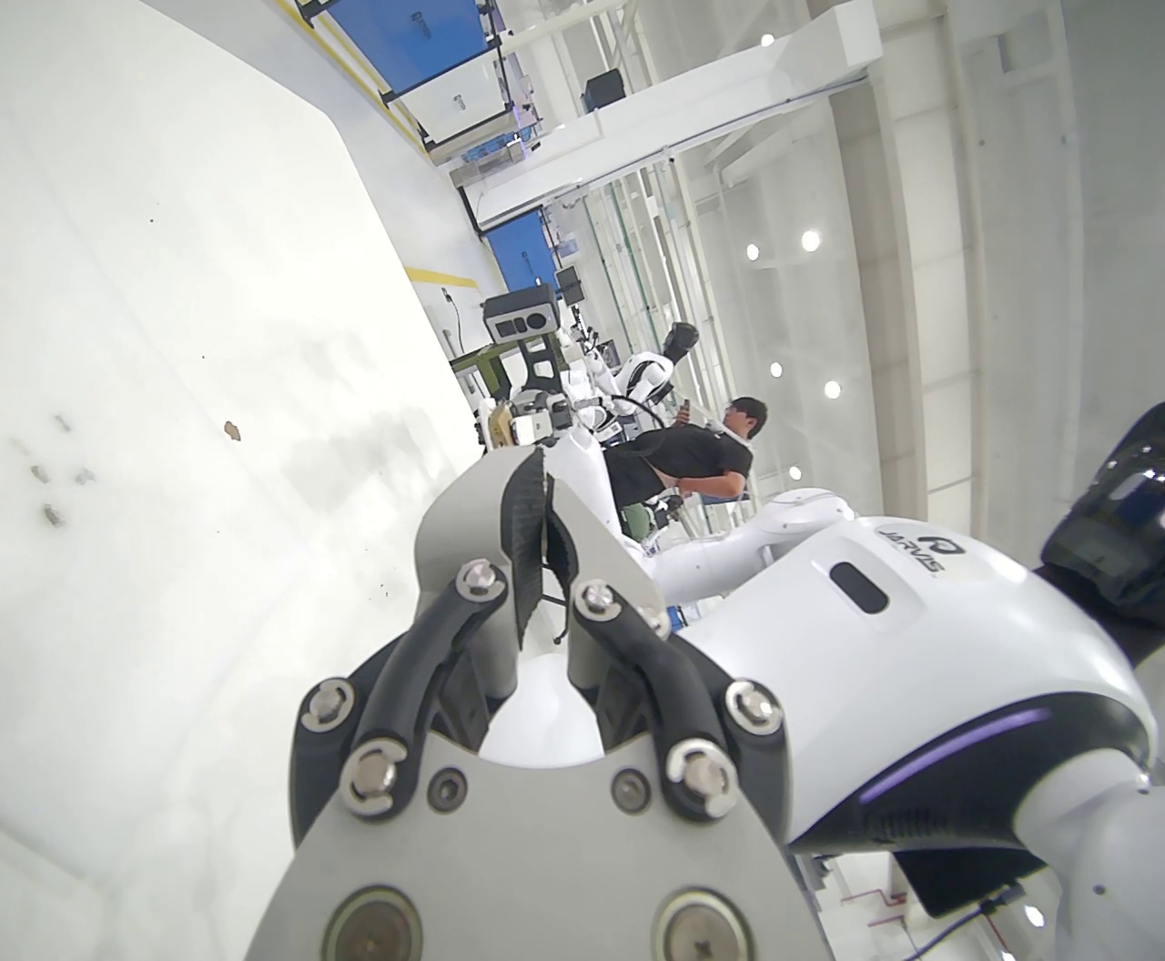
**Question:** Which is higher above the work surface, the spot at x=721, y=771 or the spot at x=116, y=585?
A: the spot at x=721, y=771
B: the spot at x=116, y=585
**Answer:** A

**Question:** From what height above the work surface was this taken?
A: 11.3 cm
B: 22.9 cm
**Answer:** B

